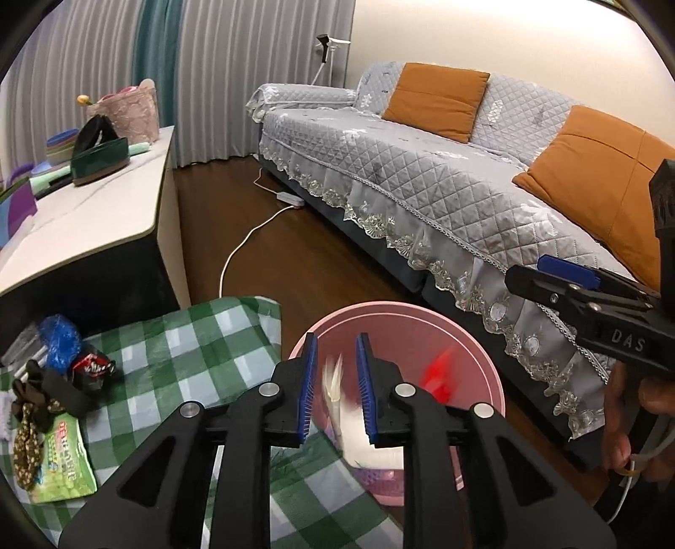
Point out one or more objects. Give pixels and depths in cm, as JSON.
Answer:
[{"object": "green checked cloth", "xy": [203, 351], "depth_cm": 20.9}]

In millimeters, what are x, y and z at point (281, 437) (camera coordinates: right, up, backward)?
(-16, -47, -63)

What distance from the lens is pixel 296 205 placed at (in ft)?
3.686

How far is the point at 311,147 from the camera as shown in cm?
89.4

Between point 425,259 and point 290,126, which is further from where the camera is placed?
point 290,126

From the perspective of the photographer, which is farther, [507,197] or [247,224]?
[247,224]

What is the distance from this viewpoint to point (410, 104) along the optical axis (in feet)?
3.425

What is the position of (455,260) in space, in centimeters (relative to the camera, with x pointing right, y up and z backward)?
(25.6, 3.2, -52.7)

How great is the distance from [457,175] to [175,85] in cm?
193.5

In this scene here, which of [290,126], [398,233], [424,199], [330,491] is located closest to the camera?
[330,491]

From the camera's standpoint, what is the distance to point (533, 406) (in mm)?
465

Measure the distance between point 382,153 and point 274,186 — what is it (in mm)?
882

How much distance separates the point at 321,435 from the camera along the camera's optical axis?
0.550ft

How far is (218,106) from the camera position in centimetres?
148.0

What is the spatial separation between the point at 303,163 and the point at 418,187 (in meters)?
0.595

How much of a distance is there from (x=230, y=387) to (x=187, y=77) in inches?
80.93

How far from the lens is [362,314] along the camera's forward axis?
1.084 ft

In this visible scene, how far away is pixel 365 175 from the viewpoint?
0.696m
